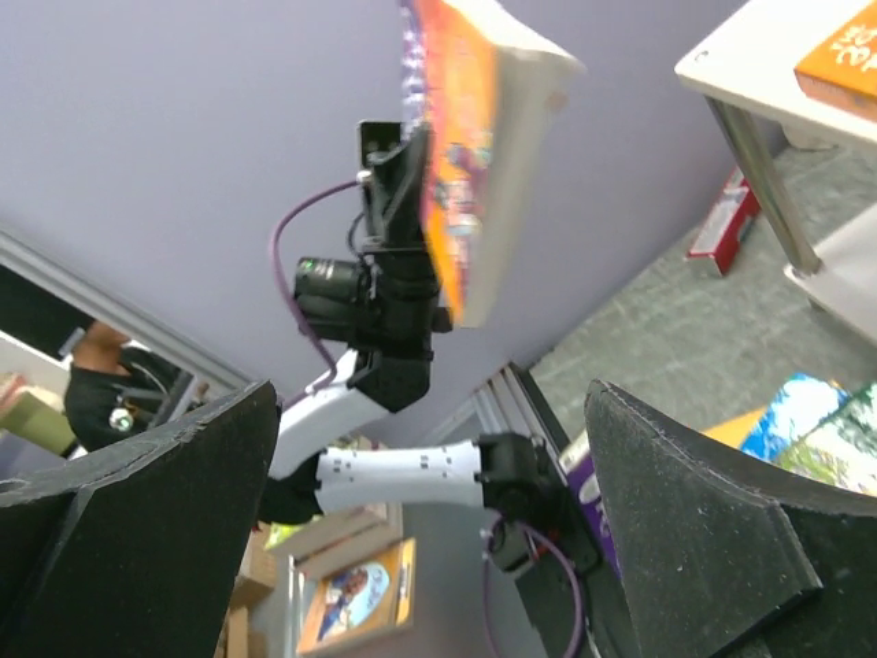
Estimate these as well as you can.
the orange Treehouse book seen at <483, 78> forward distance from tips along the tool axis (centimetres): 11.5
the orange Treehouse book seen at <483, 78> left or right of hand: right
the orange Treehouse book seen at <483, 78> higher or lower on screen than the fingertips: higher
